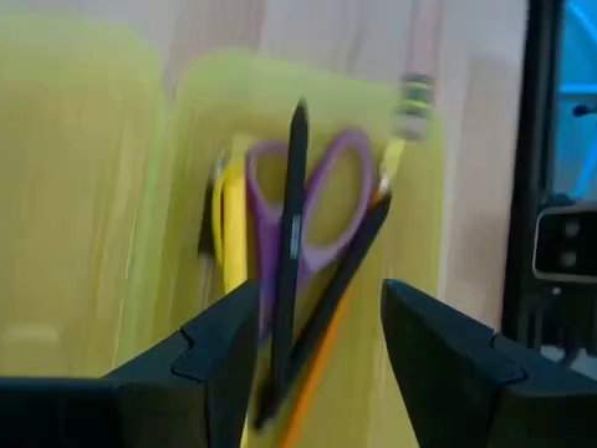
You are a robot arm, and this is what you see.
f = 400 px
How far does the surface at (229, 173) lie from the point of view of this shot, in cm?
20.3cm or so.
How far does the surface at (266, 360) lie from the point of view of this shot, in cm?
Somewhere near 20.4cm.
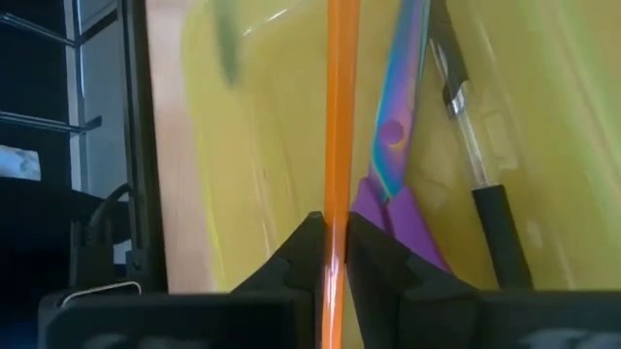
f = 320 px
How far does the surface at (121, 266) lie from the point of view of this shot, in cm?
20.2cm or so.
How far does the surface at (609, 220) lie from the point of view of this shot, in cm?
Somewhere near 10.3cm.
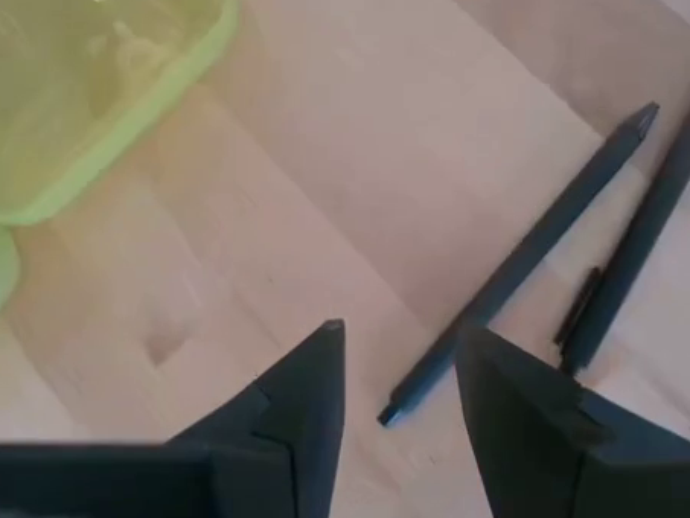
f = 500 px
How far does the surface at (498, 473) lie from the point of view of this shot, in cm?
8.0cm or so.
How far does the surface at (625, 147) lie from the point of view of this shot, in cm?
Somewhere near 16.7cm.
